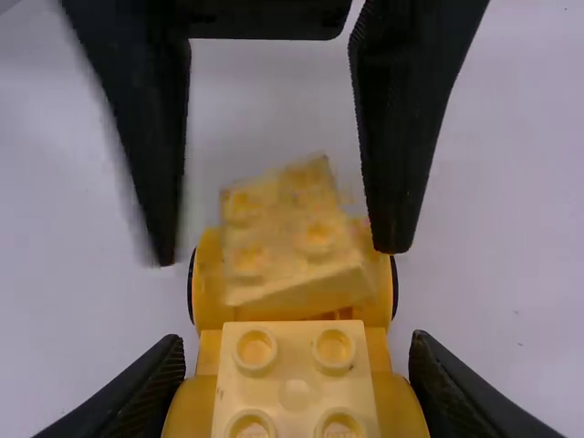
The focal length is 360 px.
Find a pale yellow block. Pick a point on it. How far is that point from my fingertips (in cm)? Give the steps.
Where the fingertips would meet: at (295, 354), depth ≈ 9.5 cm
Pale yellow block: at (290, 374), depth ≈ 7.0 cm
Ahead = object depth − fingertip depth = 7.0 − 9.5 = -2.5 cm
Right of the fingertips ≈ -0.1 cm
Down from the fingertips ≈ -0.5 cm
Total distance = √(ahead² + right² + down²) = √((-2.5)² + (-0.1)² + (-0.5)²) = 2.6 cm
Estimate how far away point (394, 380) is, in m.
0.077
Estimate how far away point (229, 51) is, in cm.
24.9
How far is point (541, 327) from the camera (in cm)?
11.9
